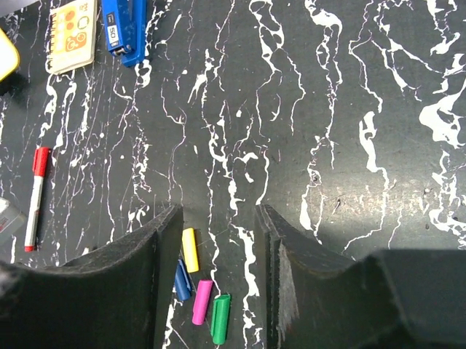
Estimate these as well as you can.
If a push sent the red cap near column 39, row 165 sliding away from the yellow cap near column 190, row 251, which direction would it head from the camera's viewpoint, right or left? Left
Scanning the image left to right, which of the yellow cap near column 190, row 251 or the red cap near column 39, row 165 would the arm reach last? The yellow cap
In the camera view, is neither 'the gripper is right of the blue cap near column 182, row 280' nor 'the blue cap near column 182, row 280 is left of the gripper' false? Yes
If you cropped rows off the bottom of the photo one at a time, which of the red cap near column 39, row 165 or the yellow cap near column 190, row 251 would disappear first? The yellow cap
